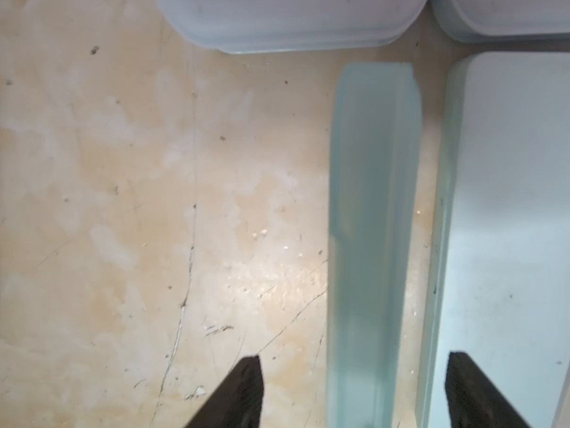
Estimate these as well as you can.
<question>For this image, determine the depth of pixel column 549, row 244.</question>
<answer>10.8 cm</answer>
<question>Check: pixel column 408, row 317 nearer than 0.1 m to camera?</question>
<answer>no</answer>
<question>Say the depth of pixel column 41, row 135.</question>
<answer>16.2 cm</answer>
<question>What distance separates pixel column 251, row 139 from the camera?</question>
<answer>14.3 cm</answer>
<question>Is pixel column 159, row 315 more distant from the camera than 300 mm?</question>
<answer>no</answer>
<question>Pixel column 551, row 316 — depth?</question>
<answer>11.8 cm</answer>
